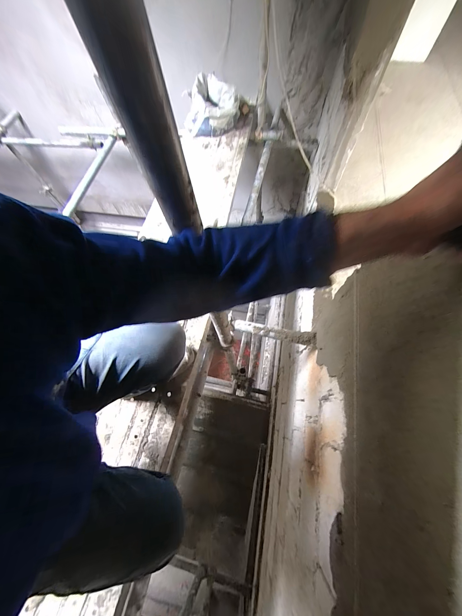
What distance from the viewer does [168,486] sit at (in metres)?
0.438

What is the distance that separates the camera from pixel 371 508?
0.364 meters

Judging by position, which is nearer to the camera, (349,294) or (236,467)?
(349,294)

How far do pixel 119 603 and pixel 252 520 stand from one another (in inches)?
55.19

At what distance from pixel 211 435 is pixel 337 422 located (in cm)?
146.1

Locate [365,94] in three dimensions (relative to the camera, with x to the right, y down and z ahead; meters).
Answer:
(0.602, -0.956, 1.027)

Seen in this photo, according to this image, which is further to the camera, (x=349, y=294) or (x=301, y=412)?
(x=301, y=412)

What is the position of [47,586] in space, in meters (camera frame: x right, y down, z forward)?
(-0.254, 0.386, 0.319)

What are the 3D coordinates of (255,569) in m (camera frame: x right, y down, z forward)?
(0.146, 1.576, 1.385)

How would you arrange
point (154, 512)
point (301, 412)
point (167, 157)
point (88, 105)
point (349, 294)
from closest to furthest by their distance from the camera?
point (167, 157)
point (154, 512)
point (349, 294)
point (301, 412)
point (88, 105)

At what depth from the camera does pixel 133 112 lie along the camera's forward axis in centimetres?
18.7

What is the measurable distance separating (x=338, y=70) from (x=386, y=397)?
1982 millimetres

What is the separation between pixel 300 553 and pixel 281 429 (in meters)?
0.678

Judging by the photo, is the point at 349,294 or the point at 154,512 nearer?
the point at 154,512

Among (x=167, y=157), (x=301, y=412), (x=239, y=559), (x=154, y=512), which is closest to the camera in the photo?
(x=167, y=157)

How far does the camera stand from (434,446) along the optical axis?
0.270 metres

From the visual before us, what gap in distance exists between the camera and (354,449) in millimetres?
443

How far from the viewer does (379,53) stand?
0.911 meters

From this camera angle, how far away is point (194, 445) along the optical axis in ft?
5.869

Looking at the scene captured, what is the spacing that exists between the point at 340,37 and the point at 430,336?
1.929 meters

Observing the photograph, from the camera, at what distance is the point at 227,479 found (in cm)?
170.6

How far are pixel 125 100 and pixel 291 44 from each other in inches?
82.35

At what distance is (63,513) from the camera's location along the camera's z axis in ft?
0.916
